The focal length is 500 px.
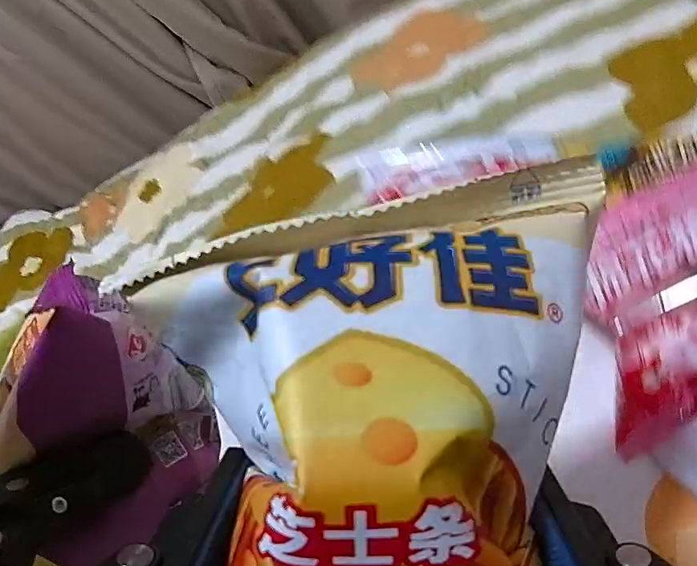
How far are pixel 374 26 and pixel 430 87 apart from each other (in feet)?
1.131

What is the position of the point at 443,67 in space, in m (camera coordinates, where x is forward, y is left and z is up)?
(0.814, -0.163, 0.388)

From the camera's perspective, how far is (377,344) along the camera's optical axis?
78 mm

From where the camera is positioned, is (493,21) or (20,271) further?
(20,271)

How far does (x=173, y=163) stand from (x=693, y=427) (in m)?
1.177

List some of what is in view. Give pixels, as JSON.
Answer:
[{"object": "purple bag", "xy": [82, 365]}]

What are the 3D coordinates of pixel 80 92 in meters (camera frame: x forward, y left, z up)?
(1.275, 0.820, 0.600)

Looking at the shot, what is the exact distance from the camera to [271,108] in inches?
42.16

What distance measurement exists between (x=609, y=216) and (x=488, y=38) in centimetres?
73.7

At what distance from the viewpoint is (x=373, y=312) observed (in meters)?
0.080

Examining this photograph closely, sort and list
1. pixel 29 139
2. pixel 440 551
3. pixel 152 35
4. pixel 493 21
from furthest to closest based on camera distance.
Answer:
pixel 29 139 > pixel 152 35 > pixel 493 21 > pixel 440 551

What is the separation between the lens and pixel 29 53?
1123 millimetres

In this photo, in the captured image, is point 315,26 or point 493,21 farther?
point 315,26

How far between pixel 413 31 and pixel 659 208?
0.894m

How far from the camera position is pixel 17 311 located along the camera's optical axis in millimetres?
1052

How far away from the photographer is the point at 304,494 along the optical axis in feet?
0.231

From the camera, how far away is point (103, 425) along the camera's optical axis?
13.6 centimetres

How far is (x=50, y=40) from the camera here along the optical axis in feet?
3.648
